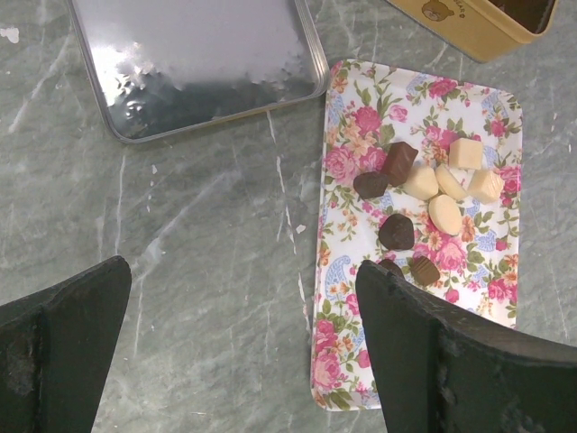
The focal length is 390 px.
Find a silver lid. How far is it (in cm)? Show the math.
Pixel: (197, 62)
Edge pixels: (89, 75), (310, 18)
Apparent size = sqrt((310 - 89)^2 + (75 - 18)^2) = 228 px
Physical size ≈ 18.9 cm
Depth = focal length * physical size / apparent size = 390 * 18.9 / 228 = 32.3 cm
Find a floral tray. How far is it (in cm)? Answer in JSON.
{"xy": [391, 104], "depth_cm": 35.6}
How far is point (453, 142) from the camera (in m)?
0.365
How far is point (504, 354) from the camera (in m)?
0.063
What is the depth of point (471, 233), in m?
0.377
